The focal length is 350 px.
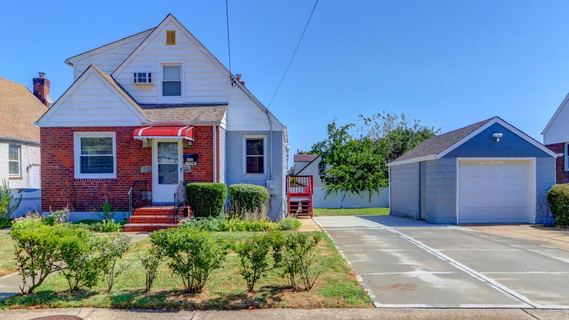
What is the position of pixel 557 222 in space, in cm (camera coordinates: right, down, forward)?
(944, 216, 1208)

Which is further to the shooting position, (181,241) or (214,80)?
(214,80)

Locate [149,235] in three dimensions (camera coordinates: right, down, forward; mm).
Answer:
(-2094, 1175, 5414)

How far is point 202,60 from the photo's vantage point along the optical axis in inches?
530

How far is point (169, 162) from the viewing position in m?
12.4

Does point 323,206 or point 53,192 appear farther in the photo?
point 323,206

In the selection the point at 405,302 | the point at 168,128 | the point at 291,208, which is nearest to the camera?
the point at 405,302

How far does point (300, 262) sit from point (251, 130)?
8.75 meters

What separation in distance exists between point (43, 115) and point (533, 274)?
14.2 m

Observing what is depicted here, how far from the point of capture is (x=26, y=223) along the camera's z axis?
9.30 meters

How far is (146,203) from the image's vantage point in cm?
1226

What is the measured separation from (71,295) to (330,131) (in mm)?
22796

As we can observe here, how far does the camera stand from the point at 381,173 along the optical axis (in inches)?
977

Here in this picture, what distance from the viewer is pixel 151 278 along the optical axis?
544 cm

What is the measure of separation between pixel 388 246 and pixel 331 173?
16.5m

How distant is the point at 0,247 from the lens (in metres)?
8.65

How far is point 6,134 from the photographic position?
50.7 feet

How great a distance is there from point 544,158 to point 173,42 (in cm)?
1444

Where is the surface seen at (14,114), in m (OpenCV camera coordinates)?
(-13.31, -2.25, 17.27)

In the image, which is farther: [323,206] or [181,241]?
[323,206]

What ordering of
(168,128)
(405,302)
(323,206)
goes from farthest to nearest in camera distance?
(323,206) > (168,128) > (405,302)

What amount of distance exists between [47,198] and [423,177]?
45.6 ft

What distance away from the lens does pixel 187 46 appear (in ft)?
44.2
